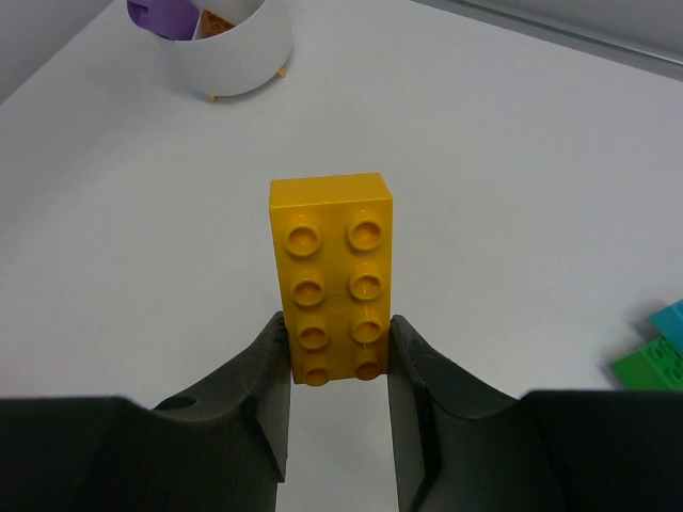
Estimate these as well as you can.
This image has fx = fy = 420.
Versus the yellow lego @ (331, 221), is the green square plastic brick @ (653, 367) further right or further left in the image?
right
Is the yellow lego @ (331, 221) farther from the camera than the green square plastic brick @ (653, 367)? Answer farther if so, closer if not.
closer
Is the yellow lego @ (331, 221) less than 10 mm wide from edge to edge? Yes or no?
no
To get to the green square plastic brick @ (653, 367), does the yellow lego @ (331, 221) need to travel up or down in the frame?
down
